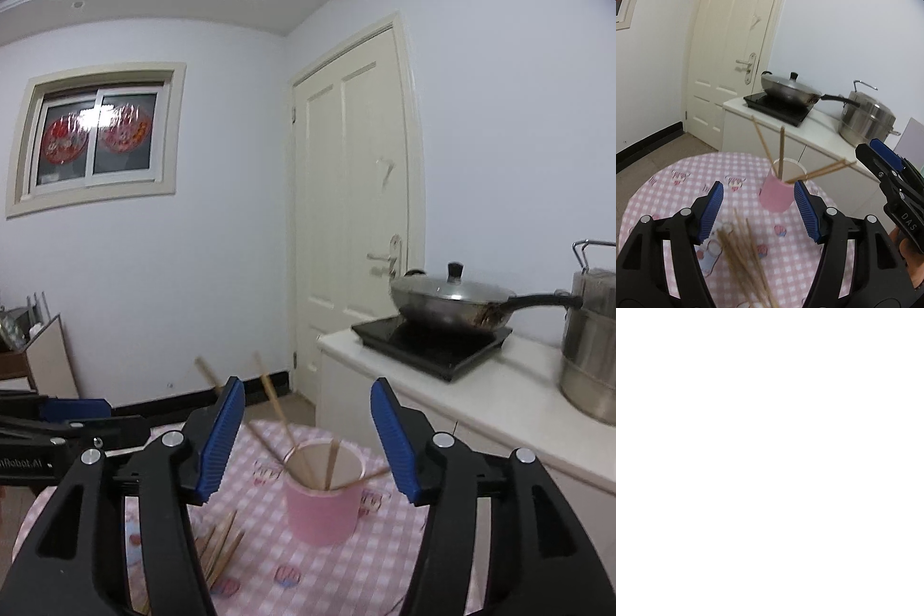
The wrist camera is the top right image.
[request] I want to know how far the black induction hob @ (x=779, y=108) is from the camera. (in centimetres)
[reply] Roughly 61.2 centimetres
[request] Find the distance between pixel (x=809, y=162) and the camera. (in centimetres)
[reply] Roughly 55.9 centimetres
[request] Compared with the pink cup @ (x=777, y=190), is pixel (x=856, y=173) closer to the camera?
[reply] Nope
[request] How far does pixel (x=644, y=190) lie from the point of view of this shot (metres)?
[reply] Roughly 0.251 metres
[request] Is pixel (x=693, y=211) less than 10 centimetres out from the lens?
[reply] Yep
